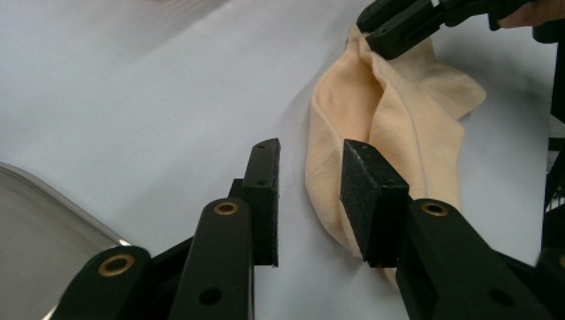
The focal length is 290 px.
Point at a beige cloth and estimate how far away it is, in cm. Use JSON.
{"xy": [393, 104], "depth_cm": 15.8}
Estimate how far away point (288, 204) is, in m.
0.144
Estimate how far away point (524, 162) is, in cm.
20.9
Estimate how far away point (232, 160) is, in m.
0.148
